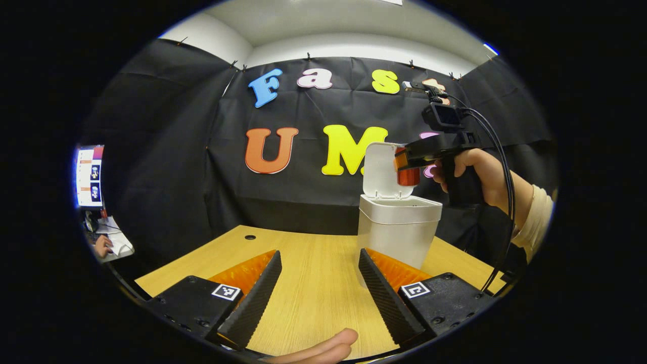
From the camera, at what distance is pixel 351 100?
0.773 m

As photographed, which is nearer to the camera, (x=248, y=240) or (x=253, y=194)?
(x=248, y=240)

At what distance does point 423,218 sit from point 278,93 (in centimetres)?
95.9

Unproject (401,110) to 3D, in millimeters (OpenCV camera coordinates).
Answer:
(465, -510, 775)

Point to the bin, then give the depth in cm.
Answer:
[399, 232], 29.3 cm

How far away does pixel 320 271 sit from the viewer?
42.6 centimetres

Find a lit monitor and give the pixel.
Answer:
(88,177)

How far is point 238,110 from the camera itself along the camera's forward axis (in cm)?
75.1

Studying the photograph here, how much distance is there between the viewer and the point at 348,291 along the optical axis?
1.074 feet

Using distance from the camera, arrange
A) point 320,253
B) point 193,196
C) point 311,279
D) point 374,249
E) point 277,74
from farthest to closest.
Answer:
point 277,74, point 193,196, point 320,253, point 311,279, point 374,249

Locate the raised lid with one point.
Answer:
[380,169]

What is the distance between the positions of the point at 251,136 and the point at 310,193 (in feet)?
1.529

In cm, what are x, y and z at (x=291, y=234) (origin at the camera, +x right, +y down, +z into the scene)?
(-13.8, 24.9, 69.5)

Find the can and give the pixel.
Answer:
(408,176)

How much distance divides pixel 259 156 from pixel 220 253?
21.39 inches

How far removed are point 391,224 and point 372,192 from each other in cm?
19.6

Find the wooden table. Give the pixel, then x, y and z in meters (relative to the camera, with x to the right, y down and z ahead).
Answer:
(313, 293), at (-0.023, 0.300, 0.318)

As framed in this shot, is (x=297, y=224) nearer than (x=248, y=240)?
No

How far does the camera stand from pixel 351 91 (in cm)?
77.2

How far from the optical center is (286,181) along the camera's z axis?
2.477 ft

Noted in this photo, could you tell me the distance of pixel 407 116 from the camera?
0.765 metres

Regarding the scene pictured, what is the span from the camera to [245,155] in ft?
2.498
